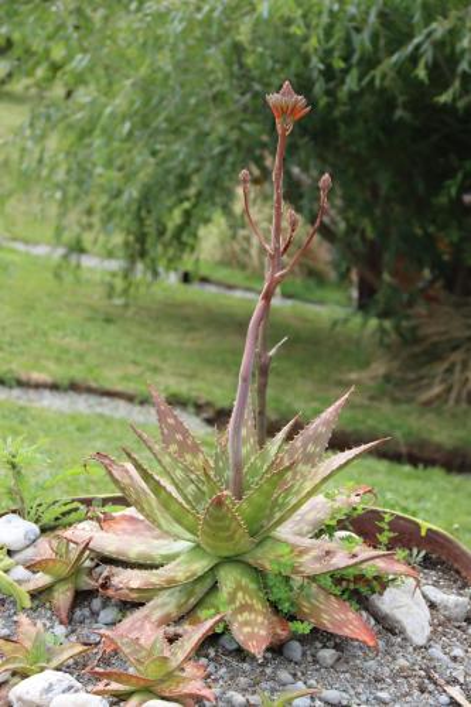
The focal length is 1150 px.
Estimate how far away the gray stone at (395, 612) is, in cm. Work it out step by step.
Edge pixels: (387, 586), (422, 646)
Real span ≈ 16.9 cm
Span in pixels = √((422 - 387)² + (646 - 586)²) = 69 px
Distance = focal length · real span / span in pixels = 1150 · 16.9 / 69 = 281.7 cm
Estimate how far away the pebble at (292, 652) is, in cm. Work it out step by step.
Edge pixels: (295, 639), (295, 663)
Real span ≈ 5.2 cm
Span in pixels = 663 - 639 = 24 px
Distance = focal length · real span / span in pixels = 1150 · 5.2 / 24 = 249.2 cm
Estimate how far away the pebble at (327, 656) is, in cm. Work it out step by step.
Edge pixels: (316, 655), (340, 655)
Real span ≈ 5.4 cm
Span in pixels = 340 - 316 = 24 px
Distance = focal length · real span / span in pixels = 1150 · 5.4 / 24 = 258.8 cm
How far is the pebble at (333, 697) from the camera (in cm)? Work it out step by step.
Edge pixels: (321, 692), (347, 704)
Real span ≈ 6.2 cm
Span in pixels = √((347 - 321)² + (704 - 692)²) = 29 px
Distance = focal length · real span / span in pixels = 1150 · 6.2 / 29 = 245.9 cm
